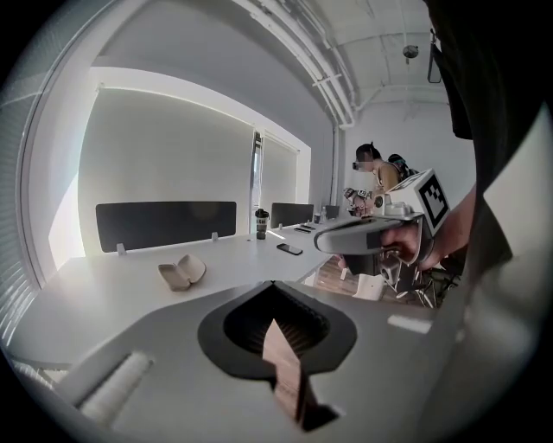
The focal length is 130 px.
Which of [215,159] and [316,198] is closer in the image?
[215,159]

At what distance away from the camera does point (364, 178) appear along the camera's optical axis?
2.589 m

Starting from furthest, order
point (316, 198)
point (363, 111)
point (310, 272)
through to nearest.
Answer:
point (363, 111)
point (316, 198)
point (310, 272)

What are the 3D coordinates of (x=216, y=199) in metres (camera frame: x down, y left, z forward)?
(-0.163, 0.468, 0.980)

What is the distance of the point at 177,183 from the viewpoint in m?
0.742

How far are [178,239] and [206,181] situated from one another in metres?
0.481

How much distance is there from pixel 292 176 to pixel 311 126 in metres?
0.889

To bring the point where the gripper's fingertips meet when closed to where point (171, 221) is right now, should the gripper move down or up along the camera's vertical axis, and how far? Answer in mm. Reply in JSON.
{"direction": "up", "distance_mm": 47}

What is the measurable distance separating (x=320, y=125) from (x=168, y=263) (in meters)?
2.784

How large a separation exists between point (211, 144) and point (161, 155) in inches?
15.10

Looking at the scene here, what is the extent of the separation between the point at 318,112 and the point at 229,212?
8.037ft

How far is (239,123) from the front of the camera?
40.34 inches

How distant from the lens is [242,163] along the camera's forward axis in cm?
112.0

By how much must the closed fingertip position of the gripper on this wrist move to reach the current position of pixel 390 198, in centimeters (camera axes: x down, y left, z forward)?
(-8.5, -16.1, 4.4)

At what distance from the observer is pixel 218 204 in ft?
2.568

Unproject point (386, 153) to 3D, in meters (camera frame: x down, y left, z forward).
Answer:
(-1.490, -2.493, 2.222)

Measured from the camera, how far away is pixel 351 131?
262.9 centimetres

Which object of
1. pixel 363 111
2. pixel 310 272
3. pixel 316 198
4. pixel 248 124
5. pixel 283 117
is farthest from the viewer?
pixel 363 111

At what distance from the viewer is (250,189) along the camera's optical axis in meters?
1.232

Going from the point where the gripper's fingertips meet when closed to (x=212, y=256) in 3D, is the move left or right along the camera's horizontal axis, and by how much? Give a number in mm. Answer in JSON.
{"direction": "left", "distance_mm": 310}

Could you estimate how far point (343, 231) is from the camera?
0.477 feet

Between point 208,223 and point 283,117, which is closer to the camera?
point 208,223

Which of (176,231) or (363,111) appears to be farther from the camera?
(363,111)

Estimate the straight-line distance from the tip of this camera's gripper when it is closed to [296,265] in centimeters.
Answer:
50.9

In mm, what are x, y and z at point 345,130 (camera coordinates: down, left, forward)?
(-2280, -1769, 2709)

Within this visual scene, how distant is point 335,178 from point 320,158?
0.779 meters

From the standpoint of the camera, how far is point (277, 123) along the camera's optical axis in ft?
3.826
